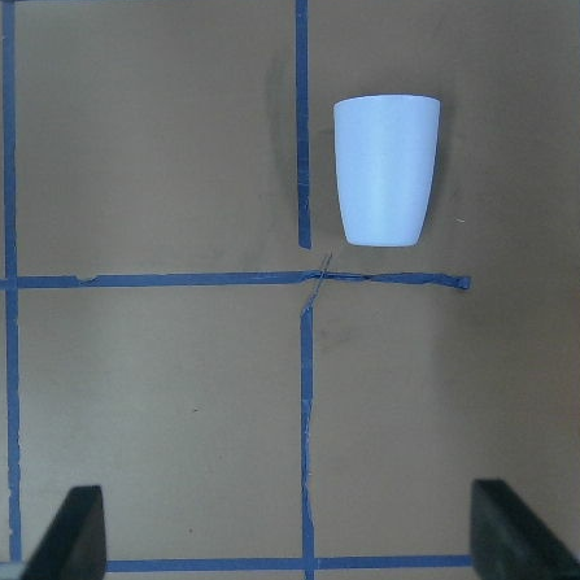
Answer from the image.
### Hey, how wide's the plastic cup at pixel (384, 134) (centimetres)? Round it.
7 cm

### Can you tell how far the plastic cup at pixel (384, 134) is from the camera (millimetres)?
431 mm

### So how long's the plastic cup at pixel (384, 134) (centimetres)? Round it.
11 cm

